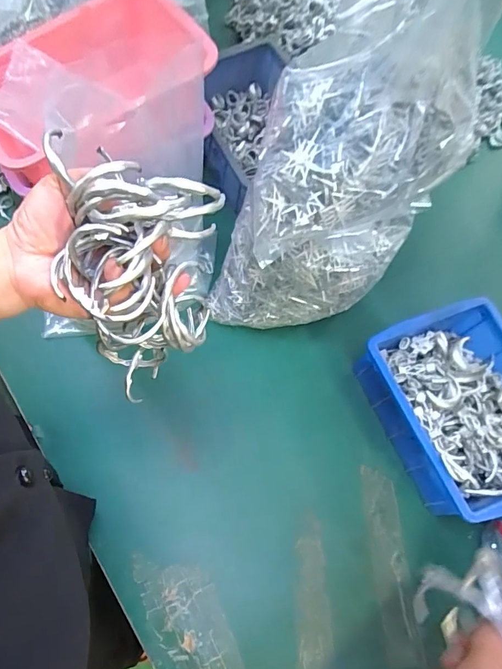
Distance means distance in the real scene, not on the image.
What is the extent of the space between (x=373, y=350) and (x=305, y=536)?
0.806 ft

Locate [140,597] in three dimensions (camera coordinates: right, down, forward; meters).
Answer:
(-0.129, 0.312, 0.387)

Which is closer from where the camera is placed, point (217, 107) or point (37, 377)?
point (37, 377)

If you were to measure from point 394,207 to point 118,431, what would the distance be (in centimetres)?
38.7

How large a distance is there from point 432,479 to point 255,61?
0.671 meters

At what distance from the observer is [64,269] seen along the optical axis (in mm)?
260

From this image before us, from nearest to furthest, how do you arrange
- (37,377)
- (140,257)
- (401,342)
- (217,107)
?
(140,257) < (37,377) < (401,342) < (217,107)

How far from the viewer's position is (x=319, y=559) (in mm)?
451

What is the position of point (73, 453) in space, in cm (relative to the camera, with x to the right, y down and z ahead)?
(-23.3, 15.8, 45.5)

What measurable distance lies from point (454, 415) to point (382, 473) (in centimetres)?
10.8

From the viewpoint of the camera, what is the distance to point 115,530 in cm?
41.3

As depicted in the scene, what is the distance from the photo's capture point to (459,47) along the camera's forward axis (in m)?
0.402

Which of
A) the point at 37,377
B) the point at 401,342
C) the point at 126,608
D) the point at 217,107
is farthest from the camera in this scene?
the point at 217,107

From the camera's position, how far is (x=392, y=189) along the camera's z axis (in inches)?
16.16

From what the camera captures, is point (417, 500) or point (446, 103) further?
point (417, 500)

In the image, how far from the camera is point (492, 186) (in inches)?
30.83

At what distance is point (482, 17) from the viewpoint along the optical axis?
415 mm

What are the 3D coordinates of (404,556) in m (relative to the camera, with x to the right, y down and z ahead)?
(0.184, 0.281, 0.473)

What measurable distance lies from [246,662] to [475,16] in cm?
61.6

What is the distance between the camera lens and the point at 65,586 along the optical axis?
181 mm

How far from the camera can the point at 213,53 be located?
0.576m

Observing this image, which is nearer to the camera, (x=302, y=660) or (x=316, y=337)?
(x=302, y=660)

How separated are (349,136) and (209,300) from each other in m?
0.257
